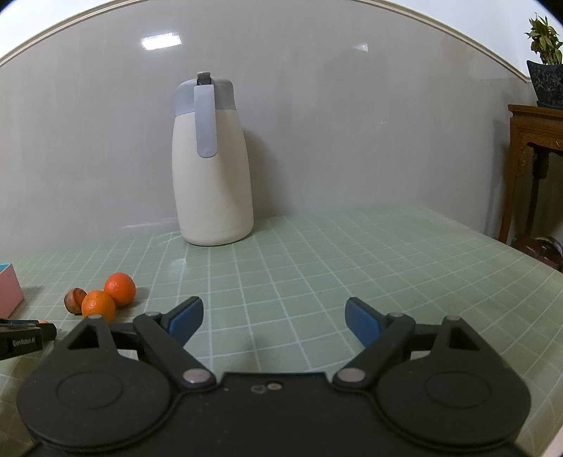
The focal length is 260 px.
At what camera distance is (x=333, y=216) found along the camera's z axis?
1.707ft

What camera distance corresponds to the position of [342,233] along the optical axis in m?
0.43

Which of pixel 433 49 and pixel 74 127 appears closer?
pixel 74 127

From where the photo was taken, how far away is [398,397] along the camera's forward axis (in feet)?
0.15

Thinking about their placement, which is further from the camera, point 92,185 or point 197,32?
point 92,185

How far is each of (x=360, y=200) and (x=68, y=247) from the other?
65.5cm

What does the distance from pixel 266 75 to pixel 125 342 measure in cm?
51.3

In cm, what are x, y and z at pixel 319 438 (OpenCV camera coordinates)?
(0.8, 3.7, 3.8)

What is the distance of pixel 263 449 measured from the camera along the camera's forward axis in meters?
0.04

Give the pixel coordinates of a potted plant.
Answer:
(545, 59)

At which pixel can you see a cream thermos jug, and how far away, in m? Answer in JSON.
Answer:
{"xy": [211, 168], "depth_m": 0.361}

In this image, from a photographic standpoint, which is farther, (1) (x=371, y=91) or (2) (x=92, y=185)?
(1) (x=371, y=91)

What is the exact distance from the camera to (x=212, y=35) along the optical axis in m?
0.39

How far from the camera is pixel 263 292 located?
28.2cm

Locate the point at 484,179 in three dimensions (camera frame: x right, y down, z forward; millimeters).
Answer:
(687, -193, 637)

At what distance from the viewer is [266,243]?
16.02 inches

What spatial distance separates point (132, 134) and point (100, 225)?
0.678ft

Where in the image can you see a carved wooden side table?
(535,140)

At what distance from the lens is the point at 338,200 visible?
559mm

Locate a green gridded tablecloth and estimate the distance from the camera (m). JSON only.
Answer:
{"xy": [352, 253], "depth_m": 0.358}

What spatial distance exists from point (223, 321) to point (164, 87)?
0.45m
